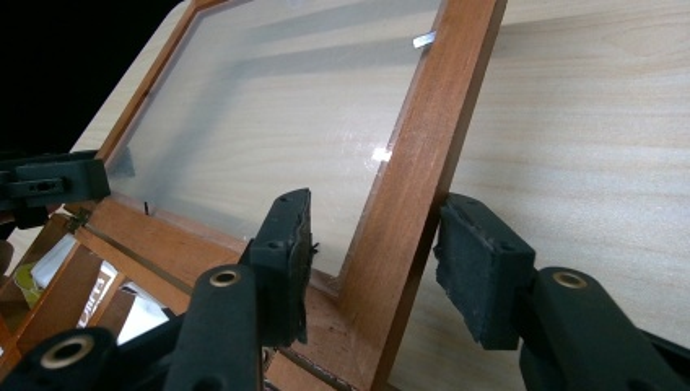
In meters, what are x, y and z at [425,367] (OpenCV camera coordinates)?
(0.029, 0.061, 0.124)

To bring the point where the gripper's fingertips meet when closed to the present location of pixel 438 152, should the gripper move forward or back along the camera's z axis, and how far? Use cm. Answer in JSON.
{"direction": "back", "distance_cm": 2.2}

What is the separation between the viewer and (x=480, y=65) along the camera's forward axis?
0.10 m

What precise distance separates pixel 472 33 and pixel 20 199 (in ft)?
0.78

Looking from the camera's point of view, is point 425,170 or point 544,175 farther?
point 544,175

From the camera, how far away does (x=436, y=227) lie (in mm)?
88

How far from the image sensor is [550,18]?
165 mm

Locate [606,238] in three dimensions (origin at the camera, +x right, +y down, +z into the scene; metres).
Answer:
(0.085, 0.014, 0.115)

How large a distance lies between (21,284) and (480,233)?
0.913 ft

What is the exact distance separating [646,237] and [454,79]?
79mm

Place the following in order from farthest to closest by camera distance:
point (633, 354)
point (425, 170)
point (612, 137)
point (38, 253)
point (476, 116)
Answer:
point (38, 253) > point (476, 116) > point (612, 137) > point (425, 170) > point (633, 354)

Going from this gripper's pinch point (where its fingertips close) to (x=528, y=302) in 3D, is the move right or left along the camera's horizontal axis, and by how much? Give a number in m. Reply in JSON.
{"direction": "right", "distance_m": 0.025}

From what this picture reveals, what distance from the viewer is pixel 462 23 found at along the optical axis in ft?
0.35

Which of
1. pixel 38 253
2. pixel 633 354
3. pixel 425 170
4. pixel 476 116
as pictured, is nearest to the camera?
pixel 633 354

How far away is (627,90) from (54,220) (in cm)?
31.8

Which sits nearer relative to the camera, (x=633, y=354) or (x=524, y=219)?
(x=633, y=354)

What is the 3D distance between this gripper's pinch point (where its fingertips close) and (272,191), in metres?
0.11

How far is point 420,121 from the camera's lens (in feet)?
0.32

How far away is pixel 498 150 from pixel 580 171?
0.03 metres

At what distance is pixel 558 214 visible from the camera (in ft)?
0.41

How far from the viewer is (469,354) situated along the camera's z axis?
0.12 meters

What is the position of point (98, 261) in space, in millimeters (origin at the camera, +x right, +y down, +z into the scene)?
(-138, 37, 197)

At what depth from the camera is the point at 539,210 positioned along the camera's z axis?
0.423ft

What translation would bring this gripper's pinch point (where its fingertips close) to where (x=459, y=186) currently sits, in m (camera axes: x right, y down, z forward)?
(0.040, -0.010, 0.037)

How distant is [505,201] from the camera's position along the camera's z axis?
0.14m

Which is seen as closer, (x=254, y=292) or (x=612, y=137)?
(x=254, y=292)

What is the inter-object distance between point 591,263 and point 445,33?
8.7cm
